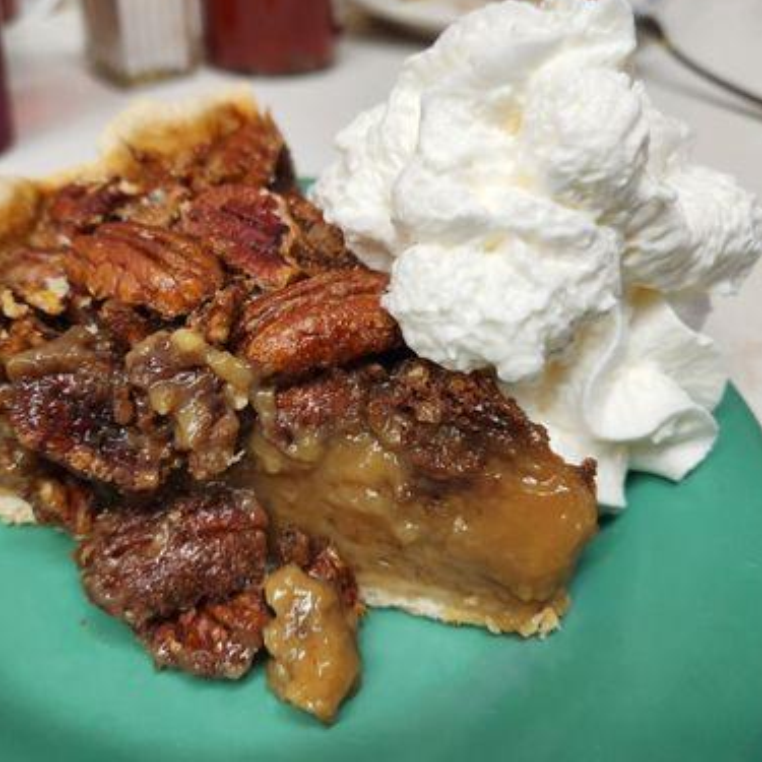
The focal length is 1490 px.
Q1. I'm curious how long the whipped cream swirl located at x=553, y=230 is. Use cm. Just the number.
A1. 7.1

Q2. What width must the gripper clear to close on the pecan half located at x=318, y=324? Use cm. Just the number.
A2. 1.3

